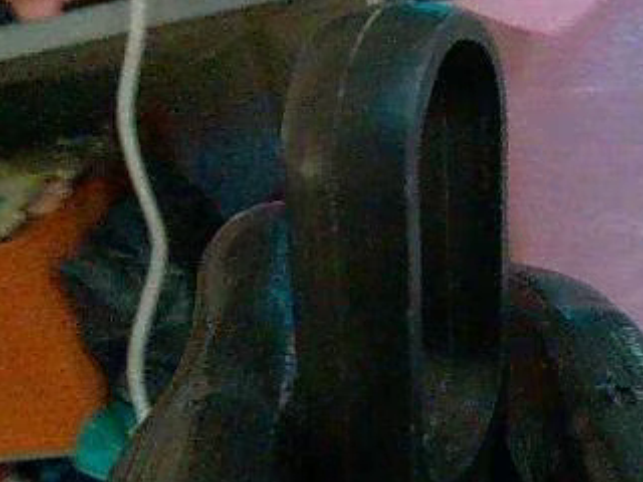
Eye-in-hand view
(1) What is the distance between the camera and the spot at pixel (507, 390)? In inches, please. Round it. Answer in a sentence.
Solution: Relative to the camera, the spot at pixel (507, 390) sits at a depth of 3 inches.
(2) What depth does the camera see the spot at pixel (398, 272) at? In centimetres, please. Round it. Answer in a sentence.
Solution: The spot at pixel (398, 272) appears at a camera distance of 6 centimetres.
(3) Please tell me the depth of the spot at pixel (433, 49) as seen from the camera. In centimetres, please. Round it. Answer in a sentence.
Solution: Relative to the camera, the spot at pixel (433, 49) sits at a depth of 6 centimetres.
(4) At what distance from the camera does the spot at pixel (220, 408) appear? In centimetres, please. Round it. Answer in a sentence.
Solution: From the lens, the spot at pixel (220, 408) is about 6 centimetres away.
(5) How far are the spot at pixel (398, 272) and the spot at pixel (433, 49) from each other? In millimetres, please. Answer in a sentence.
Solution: Measured in 3D, the distance from the spot at pixel (398, 272) to the spot at pixel (433, 49) is 18 millimetres.
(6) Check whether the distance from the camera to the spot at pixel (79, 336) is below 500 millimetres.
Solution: No
